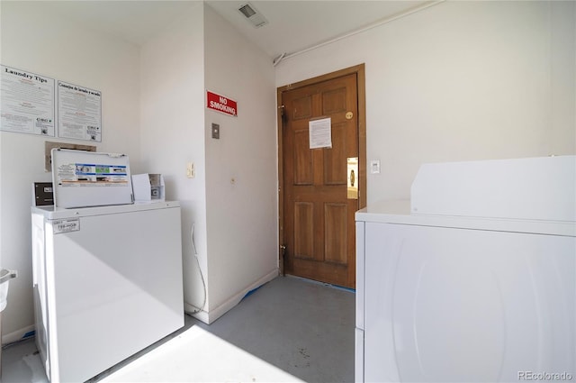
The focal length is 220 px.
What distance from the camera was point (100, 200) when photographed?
1421mm

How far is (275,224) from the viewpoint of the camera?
258cm

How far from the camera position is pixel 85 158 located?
1435 mm

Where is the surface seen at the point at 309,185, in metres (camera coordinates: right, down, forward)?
(0.23, -0.07, 2.38)

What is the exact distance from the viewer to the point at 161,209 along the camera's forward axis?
1517mm

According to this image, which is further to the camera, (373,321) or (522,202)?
(373,321)

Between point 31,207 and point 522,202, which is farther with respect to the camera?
point 31,207

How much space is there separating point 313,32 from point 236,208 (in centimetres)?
179

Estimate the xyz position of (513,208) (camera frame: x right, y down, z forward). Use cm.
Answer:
(66, 5, 64)

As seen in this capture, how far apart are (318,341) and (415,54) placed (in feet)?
7.73

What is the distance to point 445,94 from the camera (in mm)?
1739

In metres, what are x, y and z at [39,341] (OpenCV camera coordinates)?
(-1.57, 0.94, 1.39)

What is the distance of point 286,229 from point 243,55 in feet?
6.01

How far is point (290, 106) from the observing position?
2.47 meters

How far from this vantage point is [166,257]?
1536 millimetres

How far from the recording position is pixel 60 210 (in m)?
1.17

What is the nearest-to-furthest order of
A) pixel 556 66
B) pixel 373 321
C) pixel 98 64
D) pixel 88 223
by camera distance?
pixel 373 321, pixel 88 223, pixel 556 66, pixel 98 64

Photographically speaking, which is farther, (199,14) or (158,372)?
(199,14)

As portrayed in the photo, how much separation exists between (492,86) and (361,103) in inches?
36.3

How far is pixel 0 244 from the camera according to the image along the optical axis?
4.79 feet

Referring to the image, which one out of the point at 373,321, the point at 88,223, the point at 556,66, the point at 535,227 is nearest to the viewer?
the point at 535,227

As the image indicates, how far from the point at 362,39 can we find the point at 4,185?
2.98 metres

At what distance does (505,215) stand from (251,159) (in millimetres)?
1890
